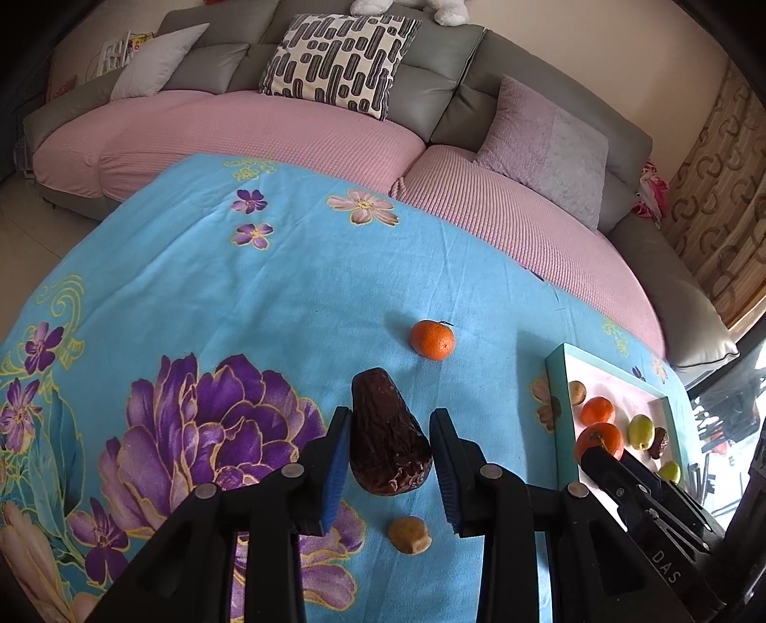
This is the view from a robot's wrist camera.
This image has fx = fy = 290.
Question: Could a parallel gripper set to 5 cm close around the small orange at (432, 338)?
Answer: yes

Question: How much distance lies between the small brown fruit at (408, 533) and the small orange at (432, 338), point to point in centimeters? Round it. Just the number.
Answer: 14

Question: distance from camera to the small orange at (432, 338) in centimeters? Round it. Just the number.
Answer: 22

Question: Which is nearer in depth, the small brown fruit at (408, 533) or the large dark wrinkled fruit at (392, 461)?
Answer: large dark wrinkled fruit

